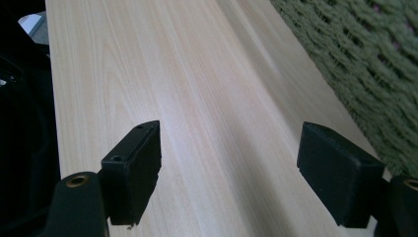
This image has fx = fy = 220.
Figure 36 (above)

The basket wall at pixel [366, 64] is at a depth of 0.117 meters.
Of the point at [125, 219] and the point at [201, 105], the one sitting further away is the point at [201, 105].
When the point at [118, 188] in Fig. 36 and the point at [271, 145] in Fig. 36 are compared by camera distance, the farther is the point at [271, 145] in Fig. 36.
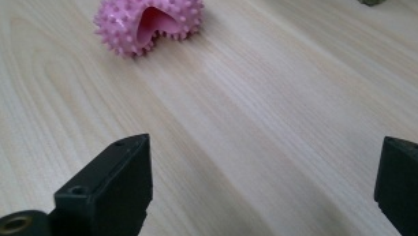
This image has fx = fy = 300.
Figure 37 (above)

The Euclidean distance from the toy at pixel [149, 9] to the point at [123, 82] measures 0.042 meters.
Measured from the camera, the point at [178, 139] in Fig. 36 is 0.178 meters away.
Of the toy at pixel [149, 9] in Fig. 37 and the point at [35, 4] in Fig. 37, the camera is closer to the toy at pixel [149, 9] in Fig. 37.
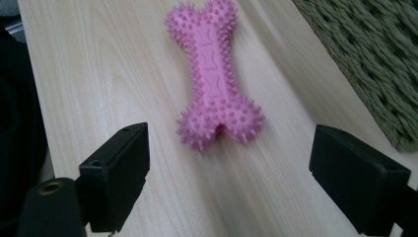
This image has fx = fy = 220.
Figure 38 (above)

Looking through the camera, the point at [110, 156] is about 0.067 meters away.
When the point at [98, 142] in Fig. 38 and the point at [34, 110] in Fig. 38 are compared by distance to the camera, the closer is the point at [98, 142] in Fig. 38.
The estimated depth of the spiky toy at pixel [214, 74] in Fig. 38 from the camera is 0.149 meters.
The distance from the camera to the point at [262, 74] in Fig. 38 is 0.176 meters.
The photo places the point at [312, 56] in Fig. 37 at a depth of 0.160 meters.
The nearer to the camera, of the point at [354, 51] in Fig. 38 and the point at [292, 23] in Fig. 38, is the point at [354, 51] in Fig. 38.
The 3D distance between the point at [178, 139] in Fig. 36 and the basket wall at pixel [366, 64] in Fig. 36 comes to 0.135 meters.
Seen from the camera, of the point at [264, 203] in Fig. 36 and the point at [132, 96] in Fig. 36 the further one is the point at [132, 96] in Fig. 36.
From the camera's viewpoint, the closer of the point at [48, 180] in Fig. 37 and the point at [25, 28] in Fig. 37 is the point at [48, 180] in Fig. 37.
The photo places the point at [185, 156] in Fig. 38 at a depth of 0.162 meters.
